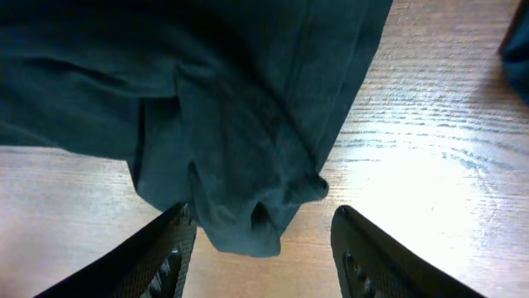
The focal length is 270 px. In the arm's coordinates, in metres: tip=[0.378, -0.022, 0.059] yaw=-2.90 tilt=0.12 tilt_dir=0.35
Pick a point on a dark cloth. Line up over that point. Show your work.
Dark cloth: pixel (199, 88)
Going straight down, the gripper lands at: (276, 161)
Offset right in the picture: about -0.042 m
Offset up in the picture: about 0.040 m
Picture right, in the arm's axes = (cos(yaw), sin(yaw)) = (cos(-2.90), sin(-2.90)) = (-0.971, -0.239)
Picture up, in the arm's axes = (-sin(yaw), cos(yaw)) = (0.239, -0.971)
Move = offset right * picture right + offset up * picture up = -0.042 * (-0.971, -0.239) + 0.040 * (0.239, -0.971) = (0.050, -0.029) m
Target = tip + move = (0.378, -0.022) + (0.050, -0.029) = (0.428, -0.051) m
Distance to move = sqrt(0.050^2 + (-0.029)^2) = 0.058 m
Lined up before the move (within 0.02 m)? 0.058 >= 0.02, so no
